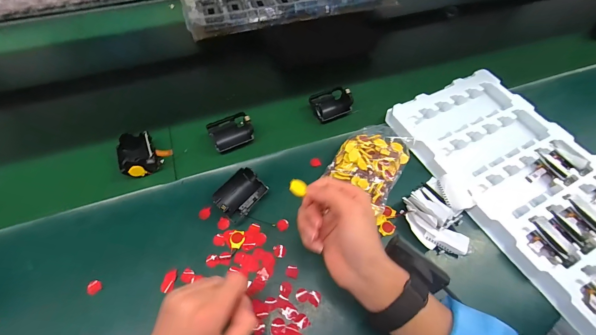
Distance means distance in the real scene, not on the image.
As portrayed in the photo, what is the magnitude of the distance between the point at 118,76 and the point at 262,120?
0.36 m

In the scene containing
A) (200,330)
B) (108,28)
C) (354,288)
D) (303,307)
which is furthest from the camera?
(108,28)

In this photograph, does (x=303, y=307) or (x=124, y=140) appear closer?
(x=303, y=307)

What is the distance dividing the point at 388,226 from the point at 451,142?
0.19 metres

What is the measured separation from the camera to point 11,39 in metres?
0.73

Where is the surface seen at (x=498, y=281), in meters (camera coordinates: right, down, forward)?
(0.255, 0.145, 0.359)

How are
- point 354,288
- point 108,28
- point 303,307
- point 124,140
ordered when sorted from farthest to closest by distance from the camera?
1. point 108,28
2. point 124,140
3. point 303,307
4. point 354,288

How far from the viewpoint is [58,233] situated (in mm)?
375

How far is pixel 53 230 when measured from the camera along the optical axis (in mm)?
376

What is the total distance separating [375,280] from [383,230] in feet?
0.43

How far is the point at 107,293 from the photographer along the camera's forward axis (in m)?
0.35

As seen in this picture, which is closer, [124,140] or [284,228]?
[284,228]

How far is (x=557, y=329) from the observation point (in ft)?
1.97

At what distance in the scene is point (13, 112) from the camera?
21.89 inches

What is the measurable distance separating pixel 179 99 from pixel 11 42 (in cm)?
50.0

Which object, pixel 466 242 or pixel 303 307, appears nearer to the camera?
pixel 303 307

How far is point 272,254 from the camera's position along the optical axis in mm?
382

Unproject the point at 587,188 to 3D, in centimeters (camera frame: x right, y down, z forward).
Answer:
(44.8, 3.2, 43.8)

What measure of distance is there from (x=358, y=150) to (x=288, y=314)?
0.824 ft

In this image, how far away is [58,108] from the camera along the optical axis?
579 mm

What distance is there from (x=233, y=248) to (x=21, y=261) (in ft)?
0.87

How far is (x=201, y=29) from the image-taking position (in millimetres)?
629

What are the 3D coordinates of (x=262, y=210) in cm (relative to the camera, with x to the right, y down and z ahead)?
(-5.2, 6.3, 41.0)
